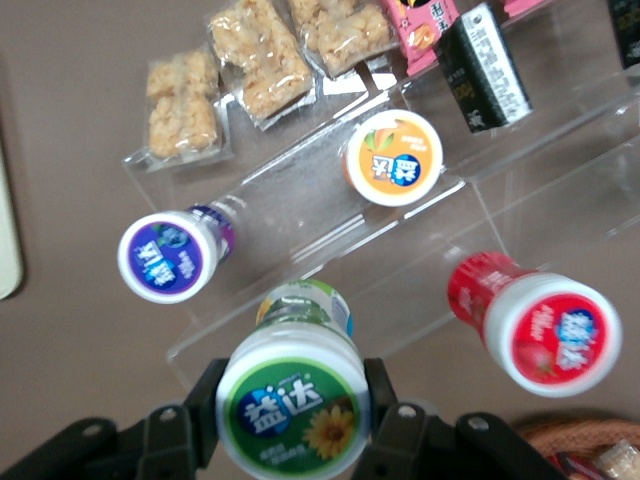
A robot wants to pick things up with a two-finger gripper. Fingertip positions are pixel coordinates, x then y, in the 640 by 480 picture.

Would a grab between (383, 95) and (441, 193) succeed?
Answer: Yes

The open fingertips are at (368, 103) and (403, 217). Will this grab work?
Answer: Yes

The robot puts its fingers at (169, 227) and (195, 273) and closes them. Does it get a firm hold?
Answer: No

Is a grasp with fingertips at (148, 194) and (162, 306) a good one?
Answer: Yes

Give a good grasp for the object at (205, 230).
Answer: [[155, 198], [209, 300]]

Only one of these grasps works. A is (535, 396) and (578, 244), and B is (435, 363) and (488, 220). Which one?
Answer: A

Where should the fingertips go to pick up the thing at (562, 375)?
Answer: [[486, 389], [574, 245]]

